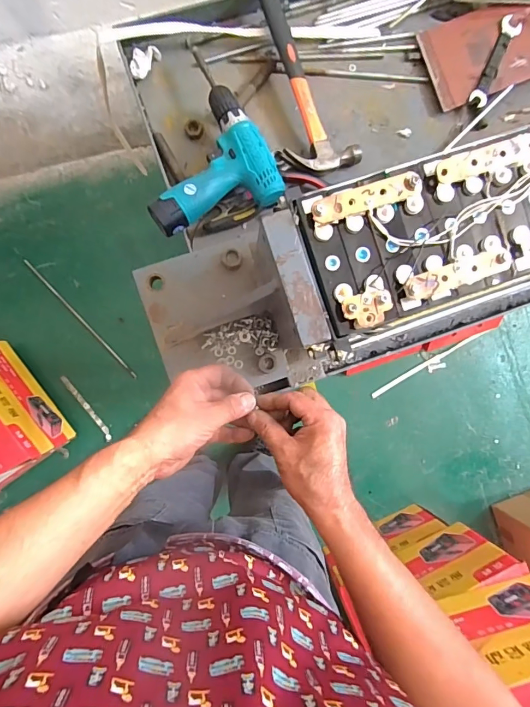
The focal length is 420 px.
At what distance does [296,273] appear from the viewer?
1.287ft

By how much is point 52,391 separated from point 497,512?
60.84 inches

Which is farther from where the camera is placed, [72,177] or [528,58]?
[72,177]

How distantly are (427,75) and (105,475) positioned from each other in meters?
0.776

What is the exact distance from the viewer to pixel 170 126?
68.3 cm

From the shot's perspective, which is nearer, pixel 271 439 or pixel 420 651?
pixel 420 651

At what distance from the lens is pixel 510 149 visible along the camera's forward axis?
1.296ft

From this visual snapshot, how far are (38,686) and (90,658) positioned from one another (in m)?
0.029

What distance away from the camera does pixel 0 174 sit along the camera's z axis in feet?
4.288

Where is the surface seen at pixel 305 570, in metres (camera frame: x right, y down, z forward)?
(0.055, 0.289, 0.546)

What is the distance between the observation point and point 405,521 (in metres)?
1.324

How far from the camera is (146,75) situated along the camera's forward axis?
0.671 m

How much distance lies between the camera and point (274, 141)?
2.286 ft

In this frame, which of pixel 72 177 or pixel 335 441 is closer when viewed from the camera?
pixel 335 441

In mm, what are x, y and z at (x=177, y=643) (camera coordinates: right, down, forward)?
(-56, 187, 264)

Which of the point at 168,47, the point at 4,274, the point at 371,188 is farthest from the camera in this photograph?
the point at 4,274

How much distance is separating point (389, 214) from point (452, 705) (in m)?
0.406

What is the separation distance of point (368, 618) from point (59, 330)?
1258mm

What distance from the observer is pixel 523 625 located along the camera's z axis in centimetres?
78.3

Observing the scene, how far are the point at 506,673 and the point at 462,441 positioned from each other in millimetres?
832

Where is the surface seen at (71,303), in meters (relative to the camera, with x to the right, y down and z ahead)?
(-0.609, -0.157, 1.333)

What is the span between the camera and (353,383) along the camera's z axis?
1380 mm

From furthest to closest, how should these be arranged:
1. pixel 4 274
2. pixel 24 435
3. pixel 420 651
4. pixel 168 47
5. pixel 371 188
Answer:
pixel 4 274 > pixel 24 435 > pixel 168 47 > pixel 371 188 > pixel 420 651
